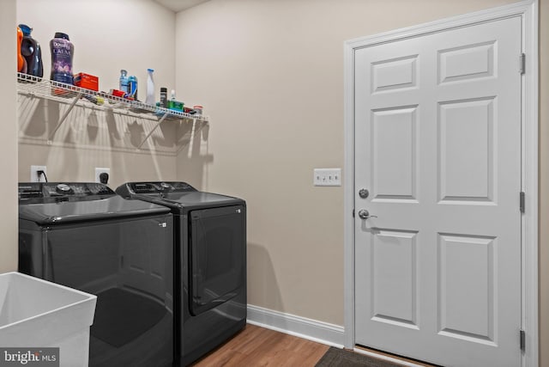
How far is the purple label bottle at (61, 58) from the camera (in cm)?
195.1
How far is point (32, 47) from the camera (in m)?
1.826
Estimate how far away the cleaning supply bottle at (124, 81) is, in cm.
236.9
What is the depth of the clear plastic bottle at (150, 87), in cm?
251.0
